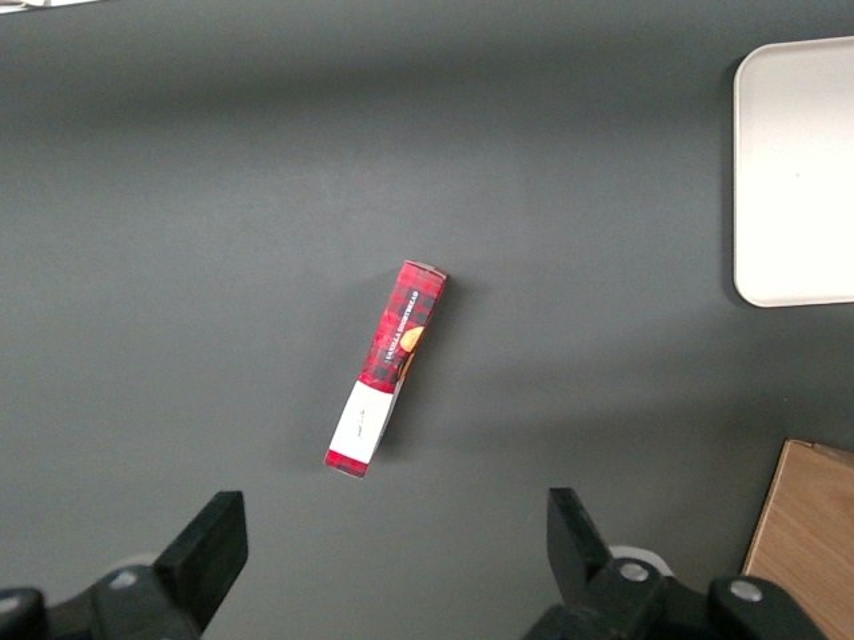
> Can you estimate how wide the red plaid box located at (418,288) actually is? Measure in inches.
1.6
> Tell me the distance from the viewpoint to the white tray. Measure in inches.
21.0
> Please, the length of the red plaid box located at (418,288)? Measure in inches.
8.4
